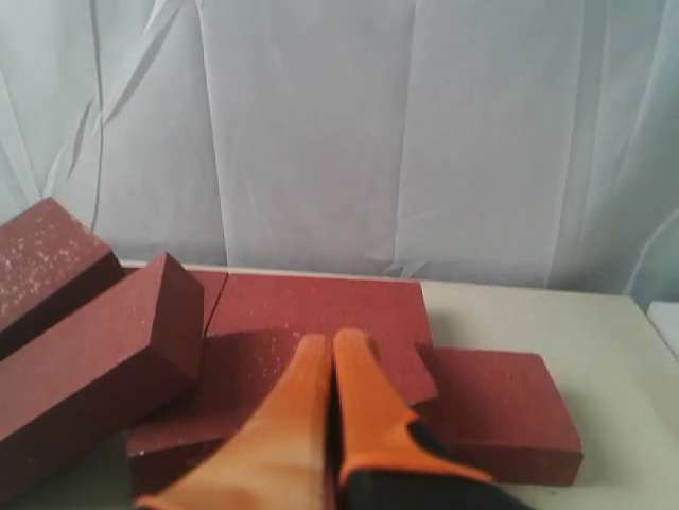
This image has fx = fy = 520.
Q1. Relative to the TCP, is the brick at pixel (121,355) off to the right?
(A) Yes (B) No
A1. B

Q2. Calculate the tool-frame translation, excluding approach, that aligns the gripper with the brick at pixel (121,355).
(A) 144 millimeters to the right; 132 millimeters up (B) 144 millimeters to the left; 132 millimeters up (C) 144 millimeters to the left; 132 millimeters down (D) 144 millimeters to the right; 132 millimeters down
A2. C

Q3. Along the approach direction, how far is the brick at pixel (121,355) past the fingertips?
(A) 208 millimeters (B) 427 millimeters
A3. A

